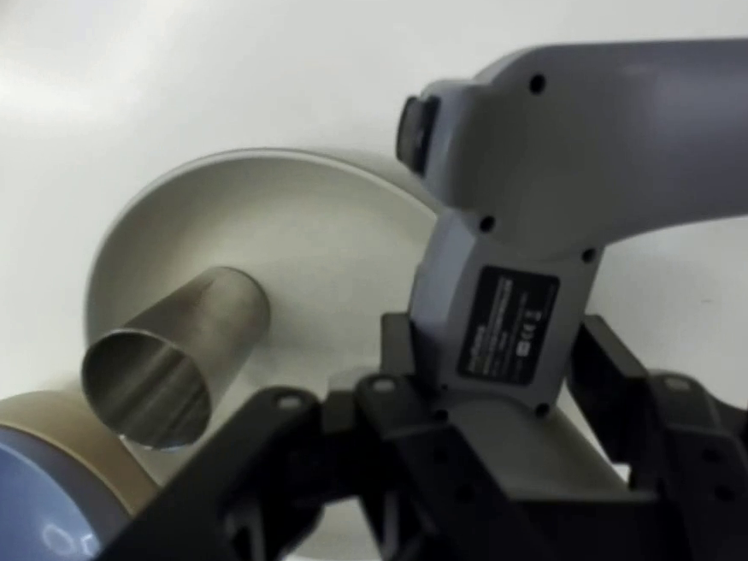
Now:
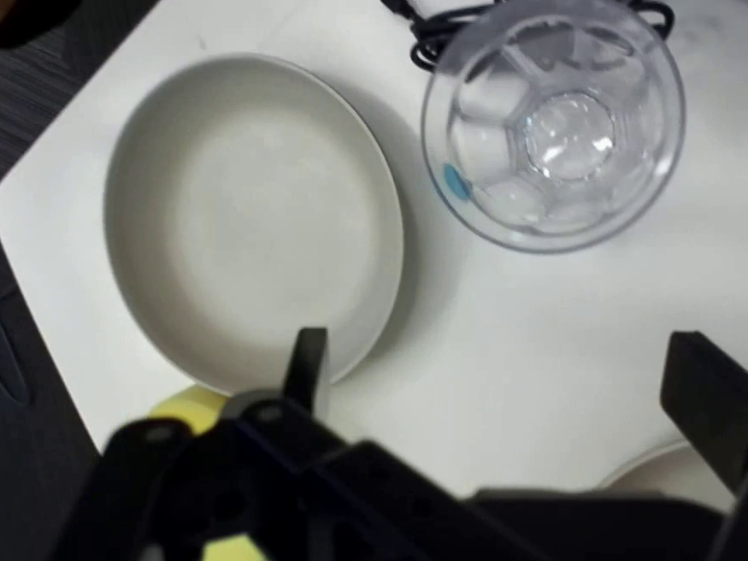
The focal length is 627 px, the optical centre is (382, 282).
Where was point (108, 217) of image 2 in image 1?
out of view
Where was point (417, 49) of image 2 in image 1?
out of view
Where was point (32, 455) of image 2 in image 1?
out of view
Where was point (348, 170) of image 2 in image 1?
out of view
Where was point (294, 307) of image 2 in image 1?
out of view
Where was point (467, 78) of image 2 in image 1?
out of view
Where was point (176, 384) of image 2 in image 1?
out of view
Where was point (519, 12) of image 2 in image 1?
out of view
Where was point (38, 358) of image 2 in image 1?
out of view
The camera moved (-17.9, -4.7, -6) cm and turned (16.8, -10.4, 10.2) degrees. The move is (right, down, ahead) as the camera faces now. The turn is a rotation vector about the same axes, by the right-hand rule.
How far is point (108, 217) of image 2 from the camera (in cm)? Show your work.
Same point in image 1: out of view, so can't triangulate
Estimated depth ≈ 44.1 cm
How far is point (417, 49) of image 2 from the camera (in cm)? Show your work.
Same point in image 1: out of view, so can't triangulate
Estimated depth ≈ 37.1 cm
